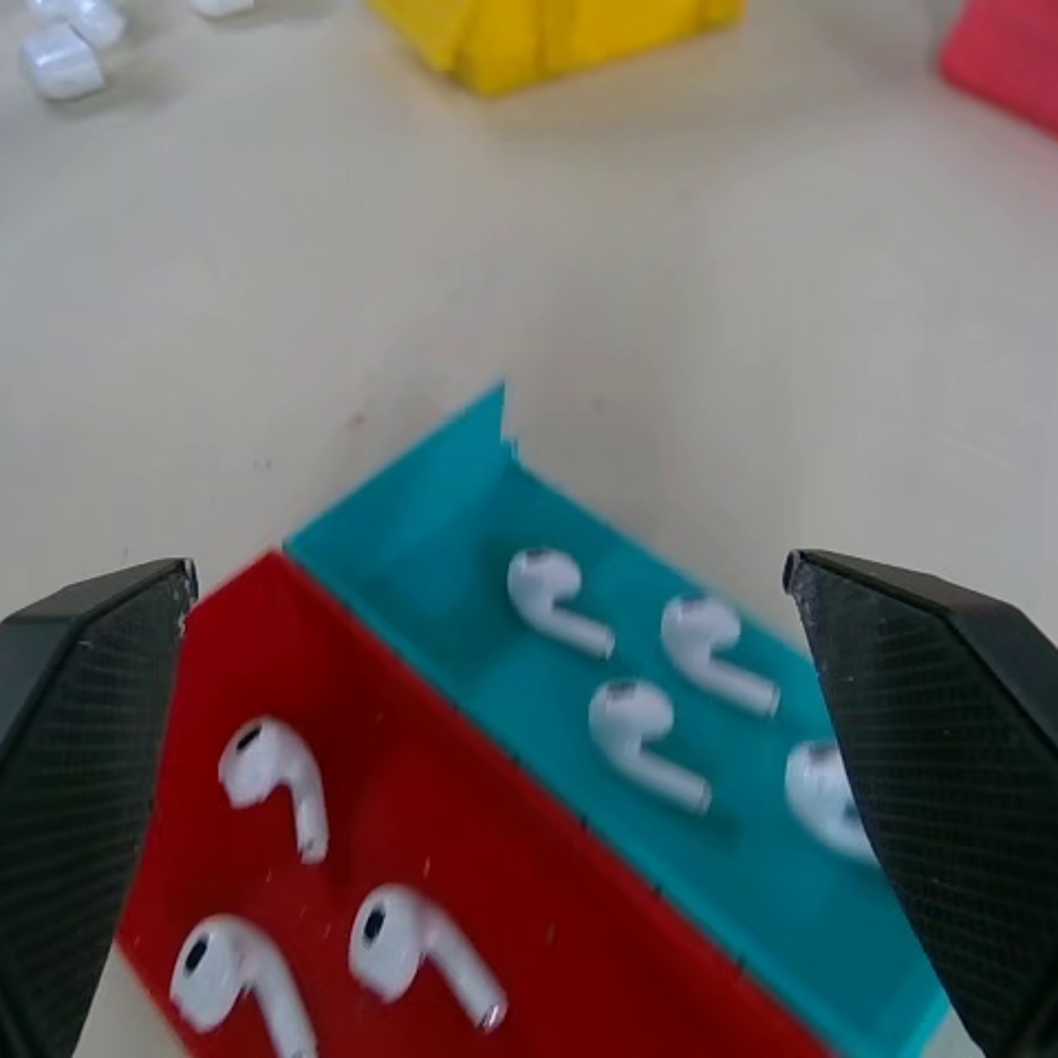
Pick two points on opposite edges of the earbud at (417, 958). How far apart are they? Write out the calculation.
Real size ≈ 3.1 cm
Opposite edges: (357, 915), (502, 1019)
Apparent size = sqrt((502 - 357)^2 + (1019 - 915)^2) = 178 px
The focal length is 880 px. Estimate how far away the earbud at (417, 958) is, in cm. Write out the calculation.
Distance = focal length * real size / apparent size = 880 * 3.1 / 178 = 15.3 cm
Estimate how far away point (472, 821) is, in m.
0.18
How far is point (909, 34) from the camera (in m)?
0.41
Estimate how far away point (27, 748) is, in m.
0.06
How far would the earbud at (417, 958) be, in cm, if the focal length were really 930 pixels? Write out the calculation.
Distance = focal length * real size / apparent size = 930 * 3.1 / 178 = 16.2 cm
